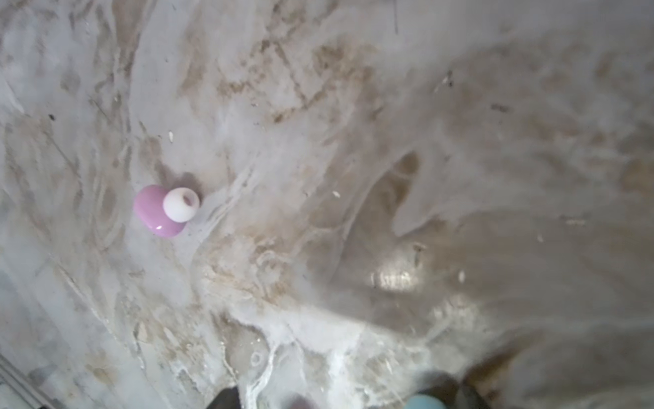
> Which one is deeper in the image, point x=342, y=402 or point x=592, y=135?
point x=342, y=402
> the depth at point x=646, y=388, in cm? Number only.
6.6
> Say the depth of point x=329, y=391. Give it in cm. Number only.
12.3
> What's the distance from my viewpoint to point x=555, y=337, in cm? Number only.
7.4
